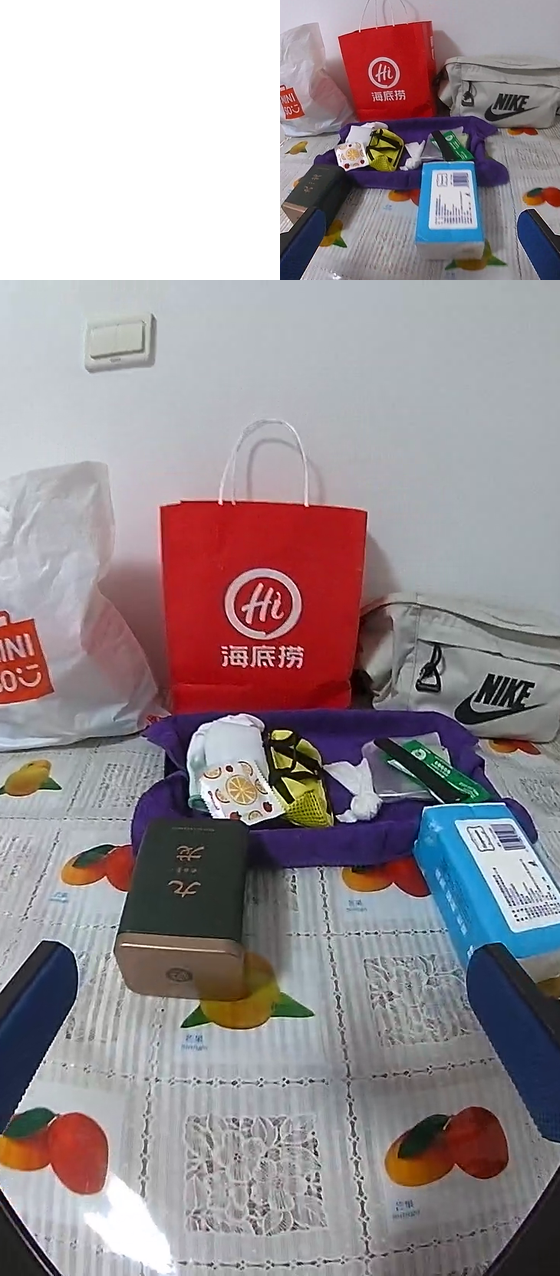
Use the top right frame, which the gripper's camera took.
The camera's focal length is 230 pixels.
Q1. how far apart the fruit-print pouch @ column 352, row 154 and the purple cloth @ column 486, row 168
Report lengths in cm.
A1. roughly 26.8cm

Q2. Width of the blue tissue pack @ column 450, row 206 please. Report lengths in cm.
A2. 8.9cm or so.

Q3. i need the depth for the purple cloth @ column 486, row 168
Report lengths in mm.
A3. Roughly 398mm.

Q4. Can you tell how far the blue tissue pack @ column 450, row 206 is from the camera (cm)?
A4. Close to 30.6cm.

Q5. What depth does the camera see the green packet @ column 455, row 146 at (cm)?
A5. 45.7cm from the camera.

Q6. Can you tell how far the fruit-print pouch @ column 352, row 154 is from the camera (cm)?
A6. I'd estimate 45.0cm.

